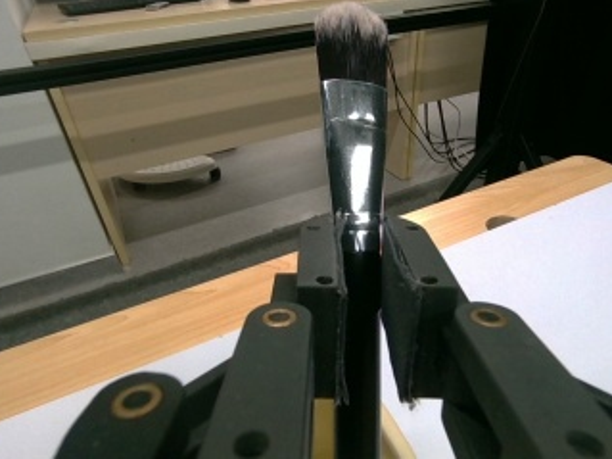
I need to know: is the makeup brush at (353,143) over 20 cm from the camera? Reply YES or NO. NO
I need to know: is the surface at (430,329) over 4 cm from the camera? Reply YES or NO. YES
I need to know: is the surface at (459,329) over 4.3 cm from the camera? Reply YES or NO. YES
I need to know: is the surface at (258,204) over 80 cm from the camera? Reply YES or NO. YES
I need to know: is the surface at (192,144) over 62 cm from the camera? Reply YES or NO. YES
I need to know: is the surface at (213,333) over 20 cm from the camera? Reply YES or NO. YES
